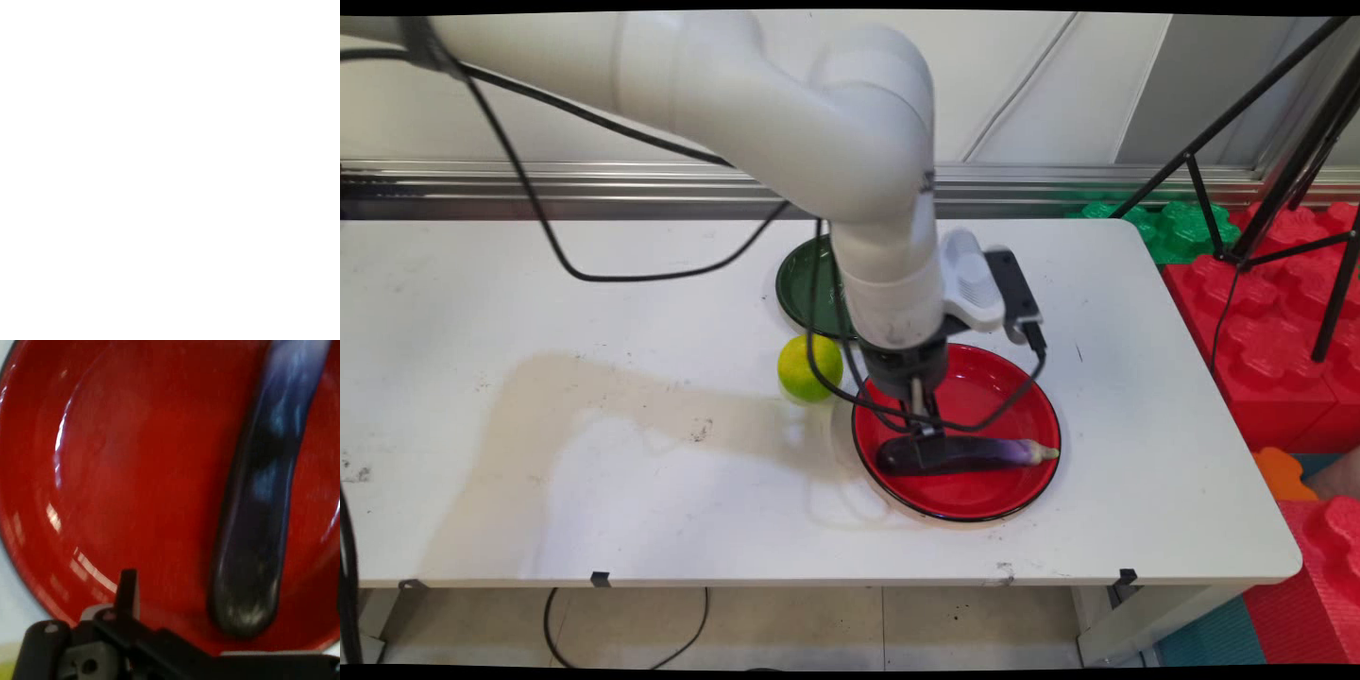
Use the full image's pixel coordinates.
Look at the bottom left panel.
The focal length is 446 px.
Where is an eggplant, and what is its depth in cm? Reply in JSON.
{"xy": [263, 495], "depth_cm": 24.9}
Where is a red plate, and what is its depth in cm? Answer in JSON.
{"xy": [28, 473], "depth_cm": 27.1}
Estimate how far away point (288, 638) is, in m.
0.256
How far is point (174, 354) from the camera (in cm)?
27.1
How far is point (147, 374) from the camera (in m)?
0.274
